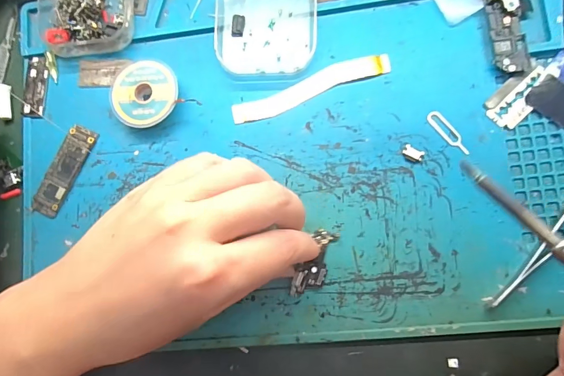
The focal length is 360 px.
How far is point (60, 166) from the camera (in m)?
0.24
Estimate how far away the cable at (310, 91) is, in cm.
23.2
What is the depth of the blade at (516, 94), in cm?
21.5
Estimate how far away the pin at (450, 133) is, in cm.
21.7
